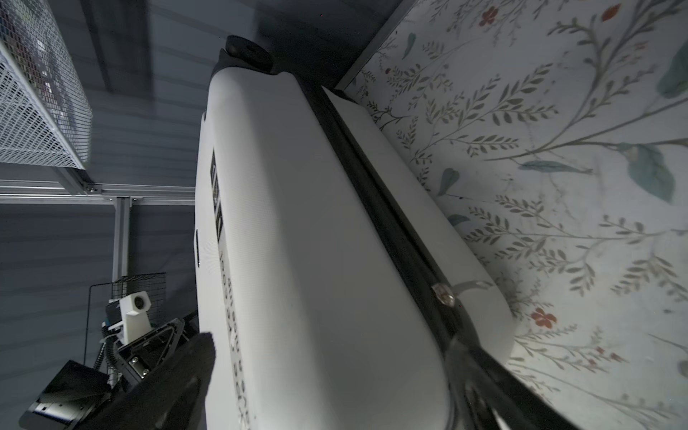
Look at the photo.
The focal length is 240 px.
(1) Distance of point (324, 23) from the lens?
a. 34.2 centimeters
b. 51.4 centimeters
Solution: a.
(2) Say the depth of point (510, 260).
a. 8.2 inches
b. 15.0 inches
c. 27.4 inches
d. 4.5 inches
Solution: a.
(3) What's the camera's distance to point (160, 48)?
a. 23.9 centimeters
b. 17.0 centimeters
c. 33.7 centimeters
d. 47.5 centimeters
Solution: c.
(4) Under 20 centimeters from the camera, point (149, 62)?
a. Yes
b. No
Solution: b.
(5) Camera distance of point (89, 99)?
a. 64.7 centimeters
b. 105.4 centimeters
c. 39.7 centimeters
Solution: c.
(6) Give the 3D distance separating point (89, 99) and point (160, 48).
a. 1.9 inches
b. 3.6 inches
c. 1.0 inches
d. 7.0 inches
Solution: d.
